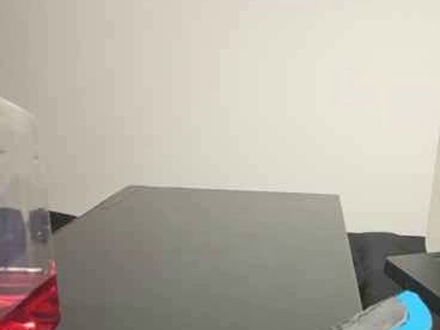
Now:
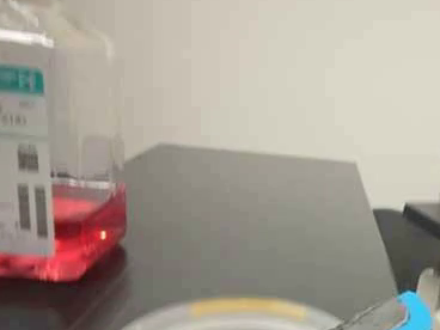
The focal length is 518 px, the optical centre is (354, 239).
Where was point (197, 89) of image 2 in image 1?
[176, 120]
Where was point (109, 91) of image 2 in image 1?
[29, 165]
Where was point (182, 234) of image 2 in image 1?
[132, 312]
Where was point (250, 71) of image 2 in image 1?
[230, 99]
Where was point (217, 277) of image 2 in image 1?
out of view
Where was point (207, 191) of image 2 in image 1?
[171, 248]
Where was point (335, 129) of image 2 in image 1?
[321, 155]
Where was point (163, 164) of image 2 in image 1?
[127, 214]
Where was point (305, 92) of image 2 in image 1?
[288, 119]
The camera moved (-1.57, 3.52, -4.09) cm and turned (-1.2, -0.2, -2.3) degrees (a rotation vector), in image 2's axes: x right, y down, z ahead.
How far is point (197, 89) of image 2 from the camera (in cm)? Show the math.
Same point in image 1: (176, 120)
Lens distortion: small
With the camera's turn undone = (176, 120) rotated by (1.2, 0.2, 2.3) degrees = (182, 102)
Disparity in x = 182 - 197 = -15 px
Pixels from centre = 182 - 354 = -172 px
Depth = (focal length * move right - pixels from centre * move ahead) / disparity = (518 * (-1.57) - (-172) * (-4.09)) / (-15) = (-813.26 - 703.48) / (-15) = -1516.74 / (-15) = 101.1 cm
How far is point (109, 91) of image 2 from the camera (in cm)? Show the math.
Same point in image 1: (29, 165)
Lens distortion: too large to triangulate
Estimated depth: about 28.7 cm
